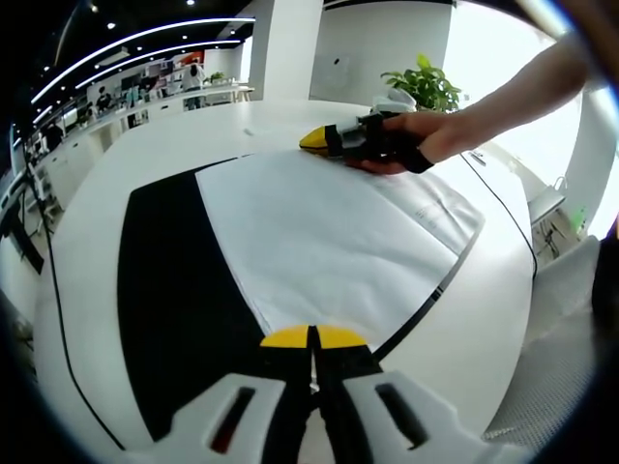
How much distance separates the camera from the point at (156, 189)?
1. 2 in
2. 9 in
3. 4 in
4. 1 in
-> 2.
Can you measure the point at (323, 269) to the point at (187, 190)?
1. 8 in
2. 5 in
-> 1.
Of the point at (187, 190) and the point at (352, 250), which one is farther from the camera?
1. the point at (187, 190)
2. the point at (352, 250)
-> 1.
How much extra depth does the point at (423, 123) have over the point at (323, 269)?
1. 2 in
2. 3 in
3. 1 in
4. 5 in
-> 1.
